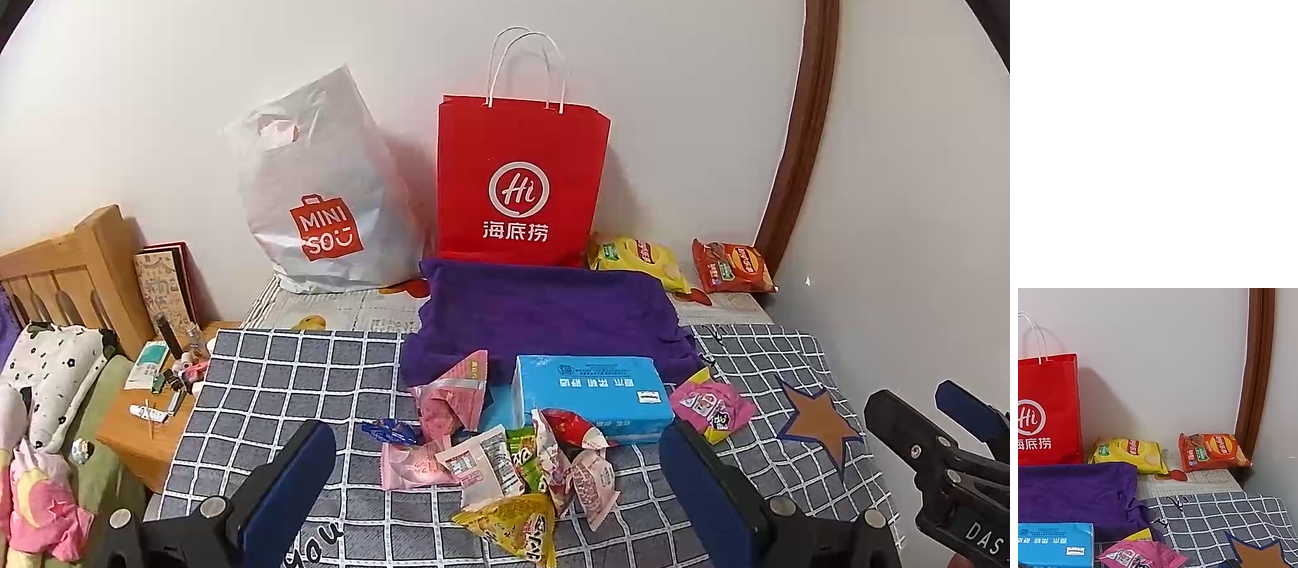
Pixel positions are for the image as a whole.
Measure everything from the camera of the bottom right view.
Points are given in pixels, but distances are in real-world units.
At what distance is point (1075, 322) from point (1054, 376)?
6.82 inches

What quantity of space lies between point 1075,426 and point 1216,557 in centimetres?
39.0

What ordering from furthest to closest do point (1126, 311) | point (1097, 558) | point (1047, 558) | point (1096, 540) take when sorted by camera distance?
1. point (1126, 311)
2. point (1096, 540)
3. point (1097, 558)
4. point (1047, 558)

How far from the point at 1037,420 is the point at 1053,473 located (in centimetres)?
12.9

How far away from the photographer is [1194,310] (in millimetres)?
643

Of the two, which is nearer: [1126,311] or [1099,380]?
[1126,311]

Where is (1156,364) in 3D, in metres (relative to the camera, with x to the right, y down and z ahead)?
(0.002, -0.166, 0.673)

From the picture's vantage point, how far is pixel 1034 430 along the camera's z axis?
53.8 cm

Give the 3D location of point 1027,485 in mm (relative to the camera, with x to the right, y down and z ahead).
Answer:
(-296, 124, 539)

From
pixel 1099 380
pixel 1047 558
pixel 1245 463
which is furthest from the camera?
pixel 1245 463

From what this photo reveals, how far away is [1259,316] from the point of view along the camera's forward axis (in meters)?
0.646

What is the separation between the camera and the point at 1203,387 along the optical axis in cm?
73.0

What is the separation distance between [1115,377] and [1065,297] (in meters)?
0.242

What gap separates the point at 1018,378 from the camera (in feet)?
1.585

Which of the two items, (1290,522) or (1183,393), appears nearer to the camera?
(1290,522)

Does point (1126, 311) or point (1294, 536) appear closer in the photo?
point (1294, 536)

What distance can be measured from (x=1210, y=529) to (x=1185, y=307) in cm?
52.8

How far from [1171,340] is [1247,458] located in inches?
16.25

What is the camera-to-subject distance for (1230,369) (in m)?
0.728

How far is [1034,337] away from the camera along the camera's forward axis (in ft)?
1.853

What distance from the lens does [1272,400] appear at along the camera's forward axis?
2.237ft

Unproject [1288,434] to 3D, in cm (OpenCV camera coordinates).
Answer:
(33.6, 0.1, 62.0)

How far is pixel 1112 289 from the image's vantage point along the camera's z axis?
57.4 cm
